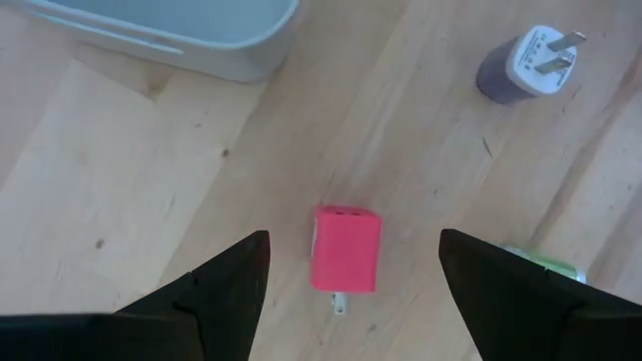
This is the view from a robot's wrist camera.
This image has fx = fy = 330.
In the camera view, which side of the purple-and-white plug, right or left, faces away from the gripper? right
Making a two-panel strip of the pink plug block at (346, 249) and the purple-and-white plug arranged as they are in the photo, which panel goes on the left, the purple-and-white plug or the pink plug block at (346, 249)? the pink plug block
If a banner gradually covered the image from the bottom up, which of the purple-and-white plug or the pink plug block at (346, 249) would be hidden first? the pink plug block
